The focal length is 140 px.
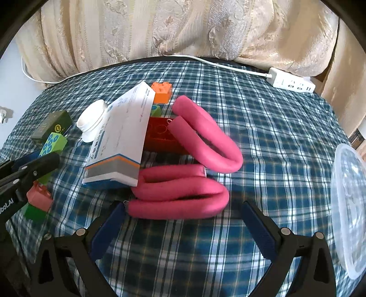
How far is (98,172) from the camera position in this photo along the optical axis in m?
0.094

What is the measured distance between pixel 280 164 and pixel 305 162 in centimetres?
4.8

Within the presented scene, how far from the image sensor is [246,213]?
0.095 metres

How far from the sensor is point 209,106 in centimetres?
19.0

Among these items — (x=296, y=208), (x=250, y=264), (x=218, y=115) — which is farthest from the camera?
(x=218, y=115)

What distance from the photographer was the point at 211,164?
0.360 ft

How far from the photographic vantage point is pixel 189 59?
31.6cm

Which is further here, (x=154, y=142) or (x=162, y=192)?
(x=154, y=142)

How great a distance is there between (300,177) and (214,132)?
12.1cm

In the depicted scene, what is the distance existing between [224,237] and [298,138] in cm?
17.9

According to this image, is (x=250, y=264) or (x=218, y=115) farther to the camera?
(x=218, y=115)

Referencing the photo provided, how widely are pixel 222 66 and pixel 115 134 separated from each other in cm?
30.1

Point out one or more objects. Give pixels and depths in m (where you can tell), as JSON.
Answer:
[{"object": "red box", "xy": [160, 135], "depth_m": 0.130}, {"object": "clear plastic container", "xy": [350, 194]}, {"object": "white-and-blue medicine box", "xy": [121, 141], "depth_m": 0.092}, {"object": "coiled pink foam tube", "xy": [183, 194], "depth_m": 0.103}, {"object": "white power strip", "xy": [291, 81], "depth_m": 0.230}]

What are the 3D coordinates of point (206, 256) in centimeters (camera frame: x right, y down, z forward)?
(1.7, 7.5, 9.1)

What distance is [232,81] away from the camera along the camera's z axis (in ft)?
0.794

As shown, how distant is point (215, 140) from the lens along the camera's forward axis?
0.382 feet

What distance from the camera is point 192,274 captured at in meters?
0.082

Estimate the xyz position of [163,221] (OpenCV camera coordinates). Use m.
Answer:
(-0.017, 0.050, 0.107)
